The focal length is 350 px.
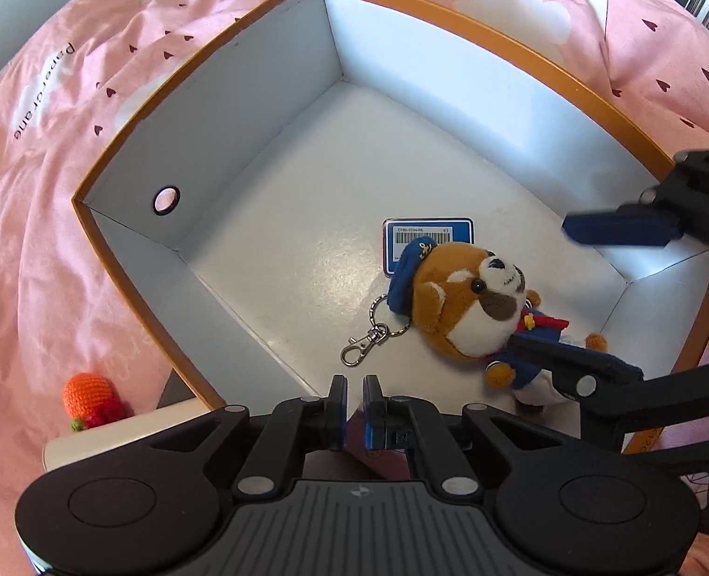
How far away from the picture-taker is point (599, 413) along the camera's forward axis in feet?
0.25

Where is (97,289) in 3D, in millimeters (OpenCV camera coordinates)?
(-216, -1, 234)

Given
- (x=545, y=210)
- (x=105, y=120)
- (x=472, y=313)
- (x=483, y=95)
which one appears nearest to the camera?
(x=472, y=313)

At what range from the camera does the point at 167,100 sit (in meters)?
0.16

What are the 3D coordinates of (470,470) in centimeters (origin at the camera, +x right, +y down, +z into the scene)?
(2.4, 3.8, 6.2)

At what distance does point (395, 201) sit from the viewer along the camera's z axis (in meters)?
0.24

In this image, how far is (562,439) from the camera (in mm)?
69

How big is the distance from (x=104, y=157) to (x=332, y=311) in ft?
0.58

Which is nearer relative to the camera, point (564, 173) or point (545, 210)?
point (564, 173)

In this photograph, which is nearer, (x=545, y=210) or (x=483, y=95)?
(x=483, y=95)

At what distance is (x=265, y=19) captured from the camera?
0.561ft

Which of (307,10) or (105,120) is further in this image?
(105,120)

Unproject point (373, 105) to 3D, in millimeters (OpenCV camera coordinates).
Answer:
(16, -155, 267)

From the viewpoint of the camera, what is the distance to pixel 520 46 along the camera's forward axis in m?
0.13

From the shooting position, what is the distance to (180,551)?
0.123 feet

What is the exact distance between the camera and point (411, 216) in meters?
0.24

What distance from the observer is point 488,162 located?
24.1cm

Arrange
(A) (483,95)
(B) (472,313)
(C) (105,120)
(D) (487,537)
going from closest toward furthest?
(D) (487,537), (B) (472,313), (A) (483,95), (C) (105,120)

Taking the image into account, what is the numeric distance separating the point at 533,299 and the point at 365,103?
0.677ft

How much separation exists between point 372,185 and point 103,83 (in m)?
0.39

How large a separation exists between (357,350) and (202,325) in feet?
0.33

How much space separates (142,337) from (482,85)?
290 millimetres

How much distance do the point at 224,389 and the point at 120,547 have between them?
9.5cm
